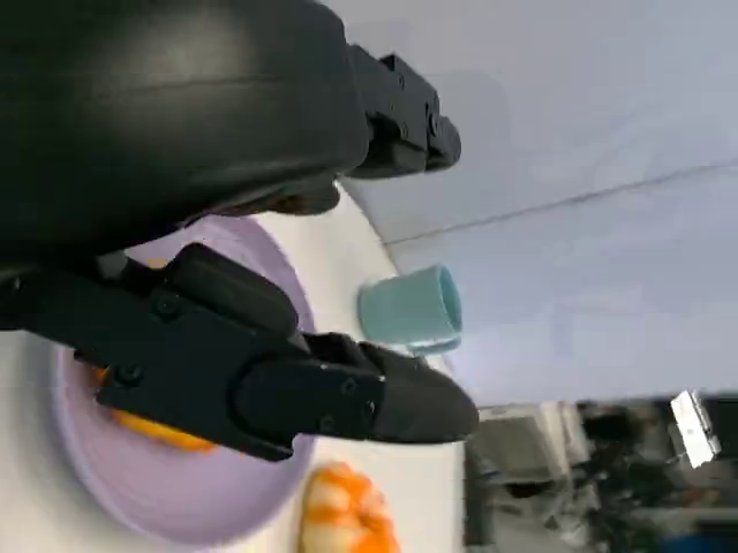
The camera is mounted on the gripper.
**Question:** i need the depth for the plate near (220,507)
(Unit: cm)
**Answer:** That's 25.5 centimetres.

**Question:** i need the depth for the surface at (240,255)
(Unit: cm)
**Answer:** That's 31.3 centimetres.

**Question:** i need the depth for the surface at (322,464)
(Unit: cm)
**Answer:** That's 37.4 centimetres.

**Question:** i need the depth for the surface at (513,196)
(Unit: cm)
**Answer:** That's 51.4 centimetres.

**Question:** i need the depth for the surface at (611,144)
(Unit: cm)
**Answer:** That's 45.5 centimetres.

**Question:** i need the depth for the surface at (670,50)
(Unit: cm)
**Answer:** That's 39.0 centimetres.

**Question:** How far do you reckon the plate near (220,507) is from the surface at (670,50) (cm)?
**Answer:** Estimated: 49.6 centimetres.

